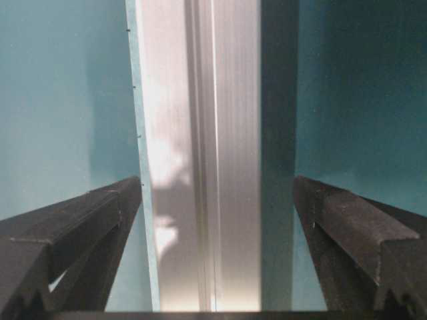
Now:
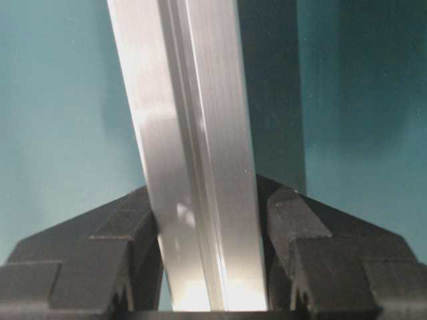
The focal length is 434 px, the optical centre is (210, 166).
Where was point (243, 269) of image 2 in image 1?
[239, 281]
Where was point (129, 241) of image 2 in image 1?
on the gripper
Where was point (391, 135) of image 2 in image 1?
[380, 166]
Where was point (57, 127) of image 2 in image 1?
[49, 136]
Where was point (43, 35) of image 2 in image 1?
[46, 41]
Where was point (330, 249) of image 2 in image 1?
on the gripper
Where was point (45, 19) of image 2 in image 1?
[50, 26]
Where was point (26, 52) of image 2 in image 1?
[27, 57]
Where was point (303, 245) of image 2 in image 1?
on the gripper
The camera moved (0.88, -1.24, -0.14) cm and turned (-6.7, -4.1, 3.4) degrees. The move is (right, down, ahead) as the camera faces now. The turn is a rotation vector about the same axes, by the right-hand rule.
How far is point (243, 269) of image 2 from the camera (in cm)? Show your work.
Same point in image 1: (239, 281)
Lens distortion: small
Corrected for the turn = (239, 281) rotated by (6.7, 4.1, -3.4) degrees = (275, 226)
Disparity in y = 226 − 269 = -43 px
Pixels from centre = 226 − 166 = 60 px
Depth = (focal length × move down − pixels from centre × move ahead) / disparity = (434 × (-1.24) − 60 × (-0.14)) / (-43) = (-538.16 − (-8.4)) / (-43) = -529.76 / (-43) = 12.3 cm
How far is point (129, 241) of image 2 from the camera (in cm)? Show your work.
Same point in image 1: it moves with the camera, so can't triangulate
Depth ≈ 9.5 cm
